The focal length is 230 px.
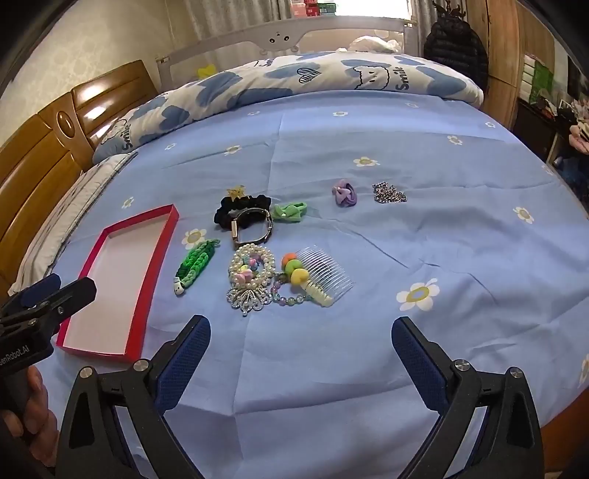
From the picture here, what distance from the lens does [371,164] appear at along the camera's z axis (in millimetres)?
388

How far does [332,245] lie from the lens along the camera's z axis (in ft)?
0.910

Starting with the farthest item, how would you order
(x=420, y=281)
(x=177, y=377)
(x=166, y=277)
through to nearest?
(x=166, y=277) → (x=420, y=281) → (x=177, y=377)

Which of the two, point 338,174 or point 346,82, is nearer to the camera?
point 338,174

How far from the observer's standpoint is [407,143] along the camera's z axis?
17.05 inches

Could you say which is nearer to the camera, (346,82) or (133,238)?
(133,238)

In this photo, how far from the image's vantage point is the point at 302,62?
727 millimetres

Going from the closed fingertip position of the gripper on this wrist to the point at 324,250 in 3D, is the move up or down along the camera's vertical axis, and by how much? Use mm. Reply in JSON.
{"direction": "up", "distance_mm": 39}

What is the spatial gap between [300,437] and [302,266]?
173 mm

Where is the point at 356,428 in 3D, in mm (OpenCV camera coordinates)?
(45, 139, 136)

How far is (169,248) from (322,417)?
0.321 metres

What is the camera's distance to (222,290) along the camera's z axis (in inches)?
10.10

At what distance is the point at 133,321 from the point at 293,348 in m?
0.192

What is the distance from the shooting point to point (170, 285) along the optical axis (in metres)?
0.272

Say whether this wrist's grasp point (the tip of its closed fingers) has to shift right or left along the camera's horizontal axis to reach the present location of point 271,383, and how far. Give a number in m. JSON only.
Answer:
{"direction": "left", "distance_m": 0.025}

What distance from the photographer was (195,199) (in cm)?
40.1

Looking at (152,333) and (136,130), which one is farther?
(136,130)

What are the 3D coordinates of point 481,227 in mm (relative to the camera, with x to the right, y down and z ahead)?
(264, -37, 249)

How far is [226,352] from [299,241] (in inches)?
6.34

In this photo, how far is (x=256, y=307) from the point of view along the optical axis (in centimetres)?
23.5

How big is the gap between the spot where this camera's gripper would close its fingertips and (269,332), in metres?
0.099

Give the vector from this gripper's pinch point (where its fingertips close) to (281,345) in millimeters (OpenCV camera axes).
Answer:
(-18, 51, 73)

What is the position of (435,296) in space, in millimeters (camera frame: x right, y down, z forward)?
(129, 42, 185)

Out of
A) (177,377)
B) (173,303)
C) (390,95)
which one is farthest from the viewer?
(390,95)

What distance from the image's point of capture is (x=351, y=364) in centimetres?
17.5

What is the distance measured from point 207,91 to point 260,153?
23.66 inches

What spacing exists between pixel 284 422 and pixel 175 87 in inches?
80.48
